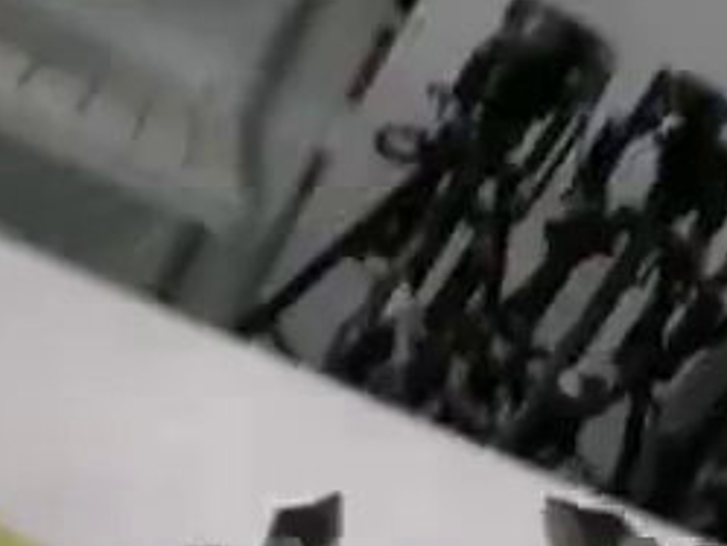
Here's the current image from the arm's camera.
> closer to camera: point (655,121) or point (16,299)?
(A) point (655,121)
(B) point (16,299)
B
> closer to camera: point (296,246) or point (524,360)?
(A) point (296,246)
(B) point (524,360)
B
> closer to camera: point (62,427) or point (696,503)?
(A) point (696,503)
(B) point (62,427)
B
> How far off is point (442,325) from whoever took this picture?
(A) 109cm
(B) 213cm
A
